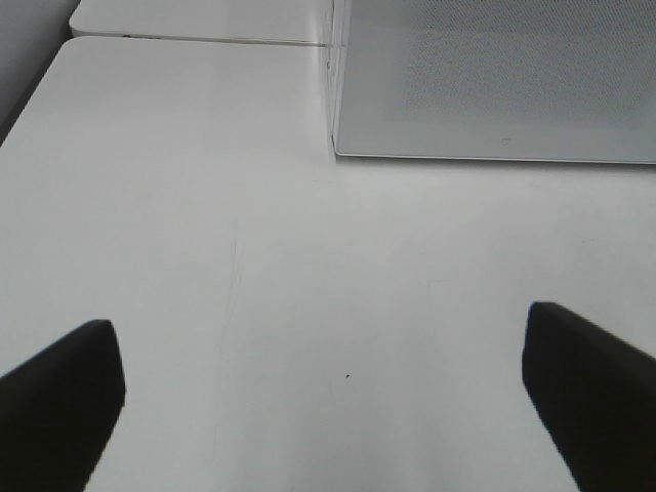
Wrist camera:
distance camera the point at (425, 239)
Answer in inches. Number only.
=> 16.7
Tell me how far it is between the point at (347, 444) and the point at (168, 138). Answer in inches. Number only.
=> 13.4
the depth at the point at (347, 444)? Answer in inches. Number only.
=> 12.6
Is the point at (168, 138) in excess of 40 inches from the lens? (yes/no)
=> no
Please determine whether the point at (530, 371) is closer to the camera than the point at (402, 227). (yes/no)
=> yes
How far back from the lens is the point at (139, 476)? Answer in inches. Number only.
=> 12.0
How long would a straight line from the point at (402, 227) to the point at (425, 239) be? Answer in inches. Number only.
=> 0.9
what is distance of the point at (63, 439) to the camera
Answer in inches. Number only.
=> 3.8
